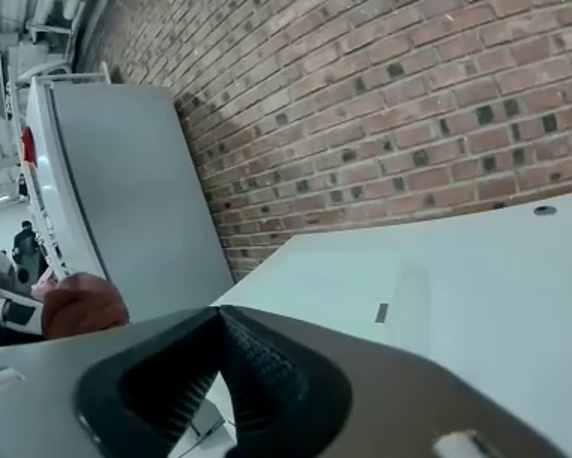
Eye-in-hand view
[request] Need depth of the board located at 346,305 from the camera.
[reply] Somewhere near 0.425 m.
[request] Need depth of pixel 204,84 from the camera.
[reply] Somewhere near 0.768 m.
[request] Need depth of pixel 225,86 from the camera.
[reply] Somewhere near 0.735 m.
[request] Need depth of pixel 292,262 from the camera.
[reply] Somewhere near 0.657 m.
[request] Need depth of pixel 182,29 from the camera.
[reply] Somewhere near 0.686 m.
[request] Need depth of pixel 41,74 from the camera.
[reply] Somewhere near 0.593 m.
